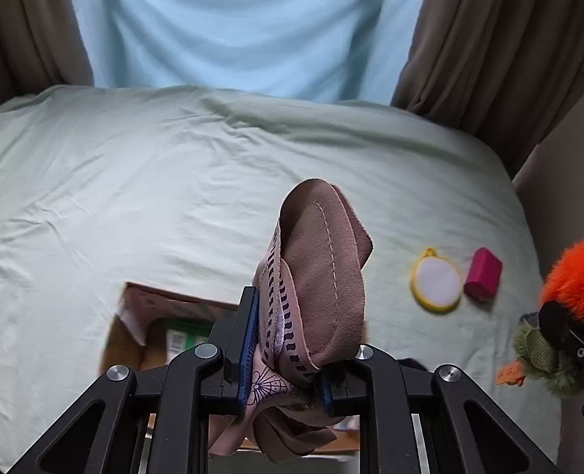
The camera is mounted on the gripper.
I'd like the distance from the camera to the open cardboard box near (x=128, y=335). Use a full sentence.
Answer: The open cardboard box near (x=128, y=335) is at a depth of 327 mm.
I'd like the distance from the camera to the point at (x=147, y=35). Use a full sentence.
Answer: The point at (x=147, y=35) is at a depth of 759 mm.
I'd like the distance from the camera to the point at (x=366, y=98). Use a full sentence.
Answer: The point at (x=366, y=98) is at a depth of 944 mm.
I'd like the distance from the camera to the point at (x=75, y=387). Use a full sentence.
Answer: The point at (x=75, y=387) is at a depth of 311 mm.
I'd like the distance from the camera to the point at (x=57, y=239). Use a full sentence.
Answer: The point at (x=57, y=239) is at a depth of 438 mm.
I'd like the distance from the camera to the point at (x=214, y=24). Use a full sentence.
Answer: The point at (x=214, y=24) is at a depth of 742 mm.
